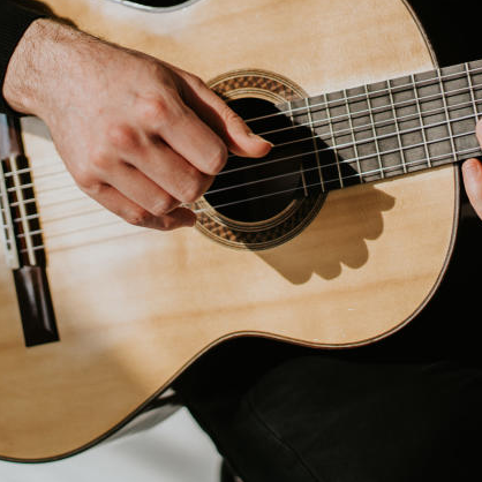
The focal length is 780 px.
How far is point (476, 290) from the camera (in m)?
0.627
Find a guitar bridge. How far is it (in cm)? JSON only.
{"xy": [21, 230], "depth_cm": 63.6}
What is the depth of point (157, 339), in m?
0.609
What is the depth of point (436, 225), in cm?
54.9
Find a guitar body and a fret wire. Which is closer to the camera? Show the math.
Guitar body: at (127, 264), depth ≈ 61.6 cm
Fret wire: at (421, 120), depth ≈ 53.9 cm
Comparison: 53.9 < 61.6
Answer: fret wire
